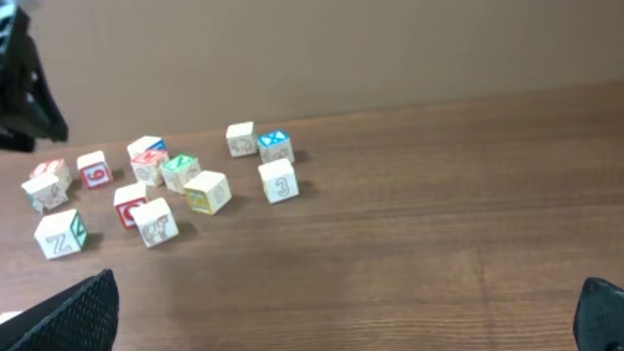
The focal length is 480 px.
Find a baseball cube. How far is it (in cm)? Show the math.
Pixel: (62, 229)
Edges: (55, 214), (66, 254)
Span in pixels = sqrt((66 - 55)^2 + (254 - 214)^2) = 41 px
Physical span: about 3.8 cm
Distance from the camera = focal length * physical span / span in pixels = 480 * 3.8 / 41 = 44.5 cm
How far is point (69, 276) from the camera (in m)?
0.412
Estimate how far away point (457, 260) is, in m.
0.365
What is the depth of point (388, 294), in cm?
34.4
